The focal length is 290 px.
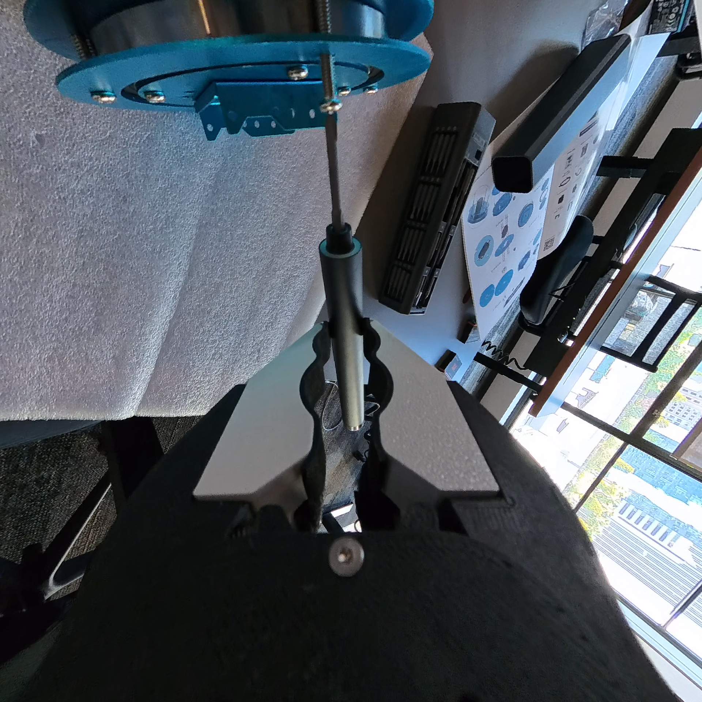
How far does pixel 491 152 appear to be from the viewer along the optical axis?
1.037 ft

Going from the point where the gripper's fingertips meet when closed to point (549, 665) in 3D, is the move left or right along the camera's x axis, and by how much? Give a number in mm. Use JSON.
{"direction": "right", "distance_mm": 28}

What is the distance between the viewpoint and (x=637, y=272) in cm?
106.8

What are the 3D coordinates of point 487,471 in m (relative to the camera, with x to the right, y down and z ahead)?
(0.032, 0.028, 0.068)

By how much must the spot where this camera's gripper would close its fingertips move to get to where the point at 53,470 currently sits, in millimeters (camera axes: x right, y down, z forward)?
(-843, 352, 685)

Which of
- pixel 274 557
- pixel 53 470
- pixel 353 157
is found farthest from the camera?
pixel 53 470

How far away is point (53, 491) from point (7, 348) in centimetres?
109.0

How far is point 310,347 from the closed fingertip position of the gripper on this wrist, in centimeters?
4.5

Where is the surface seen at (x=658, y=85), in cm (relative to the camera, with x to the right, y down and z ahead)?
(249.7, -215.3, 239.0)

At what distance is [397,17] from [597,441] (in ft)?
11.559

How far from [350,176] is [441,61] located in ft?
0.386

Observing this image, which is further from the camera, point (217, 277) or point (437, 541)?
point (217, 277)

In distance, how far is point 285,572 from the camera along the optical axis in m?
0.048

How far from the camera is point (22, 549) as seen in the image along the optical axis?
0.876 metres

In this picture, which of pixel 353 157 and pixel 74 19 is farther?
pixel 353 157

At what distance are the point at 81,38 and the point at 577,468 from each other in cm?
363.4

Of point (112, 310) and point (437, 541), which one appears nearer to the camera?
point (437, 541)

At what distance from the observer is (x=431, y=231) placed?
0.255 metres

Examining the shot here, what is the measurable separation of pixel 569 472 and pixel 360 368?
11.546 feet

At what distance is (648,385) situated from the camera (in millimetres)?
2507

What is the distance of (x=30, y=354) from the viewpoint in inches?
5.73

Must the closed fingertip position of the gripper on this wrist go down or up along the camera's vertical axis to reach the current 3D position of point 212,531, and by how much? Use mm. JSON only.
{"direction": "down", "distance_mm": 48}

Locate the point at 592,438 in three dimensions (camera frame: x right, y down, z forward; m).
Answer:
(2.215, 0.802, 2.697)

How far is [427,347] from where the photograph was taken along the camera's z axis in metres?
0.433

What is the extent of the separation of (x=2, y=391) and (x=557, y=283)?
185.9cm

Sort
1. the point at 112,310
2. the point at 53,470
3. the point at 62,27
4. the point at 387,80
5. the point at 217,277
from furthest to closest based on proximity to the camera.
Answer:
the point at 53,470
the point at 217,277
the point at 112,310
the point at 387,80
the point at 62,27

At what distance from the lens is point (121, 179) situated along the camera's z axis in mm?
139
